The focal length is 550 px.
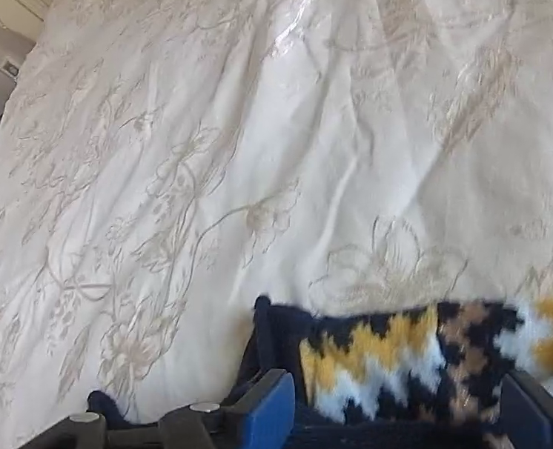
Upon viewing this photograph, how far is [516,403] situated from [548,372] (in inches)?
2.08

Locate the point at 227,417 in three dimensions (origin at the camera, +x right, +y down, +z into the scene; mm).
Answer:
(-11, 39, 109)

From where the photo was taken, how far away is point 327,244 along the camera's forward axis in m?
0.256

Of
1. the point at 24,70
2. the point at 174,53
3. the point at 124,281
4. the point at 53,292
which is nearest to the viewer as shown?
the point at 124,281

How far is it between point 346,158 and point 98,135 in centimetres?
40.4

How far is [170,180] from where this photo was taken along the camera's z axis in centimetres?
40.8

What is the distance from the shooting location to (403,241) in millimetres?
227

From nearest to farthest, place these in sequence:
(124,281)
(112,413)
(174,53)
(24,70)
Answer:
(112,413) → (124,281) → (174,53) → (24,70)

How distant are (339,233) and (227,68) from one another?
0.789 feet

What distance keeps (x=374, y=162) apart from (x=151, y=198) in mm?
213

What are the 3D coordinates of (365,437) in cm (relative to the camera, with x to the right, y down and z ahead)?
(2.9, 7.4, 18.0)

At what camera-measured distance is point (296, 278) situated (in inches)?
10.28

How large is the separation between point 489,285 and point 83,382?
0.938 feet

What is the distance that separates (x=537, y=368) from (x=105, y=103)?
58.7 cm

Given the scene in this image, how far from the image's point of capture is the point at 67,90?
0.833 meters

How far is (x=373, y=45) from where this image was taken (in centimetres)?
31.0

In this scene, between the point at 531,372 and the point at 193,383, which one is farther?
the point at 193,383

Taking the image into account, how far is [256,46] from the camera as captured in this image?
0.413 metres

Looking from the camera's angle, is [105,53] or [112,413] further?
[105,53]

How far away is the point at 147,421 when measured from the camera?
0.962 feet

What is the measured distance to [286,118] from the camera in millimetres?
330

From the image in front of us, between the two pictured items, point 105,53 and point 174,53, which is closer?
point 174,53

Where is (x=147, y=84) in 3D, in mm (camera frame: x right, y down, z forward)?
(-141, -148, 566)
